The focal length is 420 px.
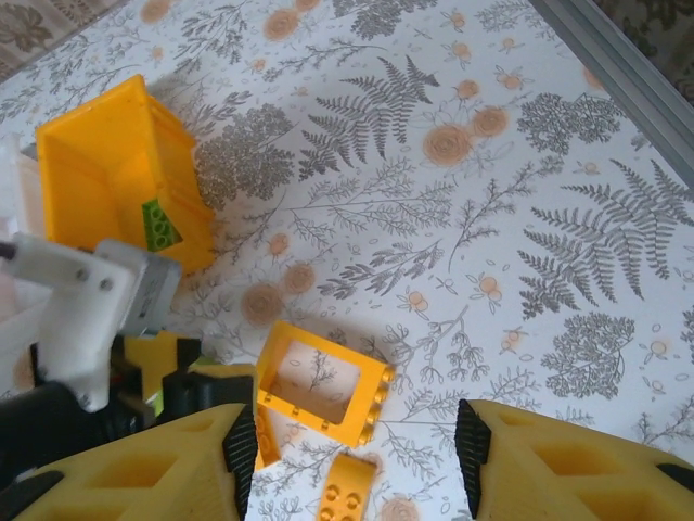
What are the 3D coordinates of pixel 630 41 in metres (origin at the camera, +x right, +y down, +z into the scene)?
(0.239, -0.186, 0.356)

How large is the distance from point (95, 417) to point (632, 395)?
1.085 feet

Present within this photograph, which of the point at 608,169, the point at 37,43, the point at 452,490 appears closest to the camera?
the point at 452,490

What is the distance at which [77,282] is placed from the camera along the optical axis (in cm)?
20.0

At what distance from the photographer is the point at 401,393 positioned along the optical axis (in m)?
0.33

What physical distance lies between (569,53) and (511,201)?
14.6 cm

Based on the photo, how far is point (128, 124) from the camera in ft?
1.35

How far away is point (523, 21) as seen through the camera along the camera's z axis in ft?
1.26

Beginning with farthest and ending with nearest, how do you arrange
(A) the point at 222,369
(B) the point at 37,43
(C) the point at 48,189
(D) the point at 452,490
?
1. (B) the point at 37,43
2. (C) the point at 48,189
3. (D) the point at 452,490
4. (A) the point at 222,369

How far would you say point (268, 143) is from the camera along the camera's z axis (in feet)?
1.38

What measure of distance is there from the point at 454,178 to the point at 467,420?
0.30 metres

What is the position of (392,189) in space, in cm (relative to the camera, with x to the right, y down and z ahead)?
(3.7, -6.3, 37.5)

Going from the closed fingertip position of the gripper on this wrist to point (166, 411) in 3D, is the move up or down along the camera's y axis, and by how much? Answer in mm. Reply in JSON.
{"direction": "down", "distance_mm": 42}

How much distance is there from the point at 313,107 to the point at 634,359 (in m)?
0.35

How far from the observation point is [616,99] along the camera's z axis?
345 millimetres

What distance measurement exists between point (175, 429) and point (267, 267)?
31.4cm

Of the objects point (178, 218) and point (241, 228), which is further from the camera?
point (241, 228)

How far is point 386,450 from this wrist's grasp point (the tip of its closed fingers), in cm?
25.5

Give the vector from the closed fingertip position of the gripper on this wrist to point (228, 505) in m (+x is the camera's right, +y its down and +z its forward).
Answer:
(-0.023, 0.008, -0.019)

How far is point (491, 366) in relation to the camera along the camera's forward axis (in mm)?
318

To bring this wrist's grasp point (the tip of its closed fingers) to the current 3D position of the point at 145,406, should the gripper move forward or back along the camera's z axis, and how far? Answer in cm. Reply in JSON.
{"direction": "forward", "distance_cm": 10.7}

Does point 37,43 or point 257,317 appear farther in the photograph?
point 37,43

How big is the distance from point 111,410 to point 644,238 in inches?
14.37

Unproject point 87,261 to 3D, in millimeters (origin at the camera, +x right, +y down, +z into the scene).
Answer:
(-126, 0, 201)

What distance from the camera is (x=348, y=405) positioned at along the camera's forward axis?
1.108 ft

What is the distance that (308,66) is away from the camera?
433 mm

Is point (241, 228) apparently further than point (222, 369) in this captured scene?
Yes
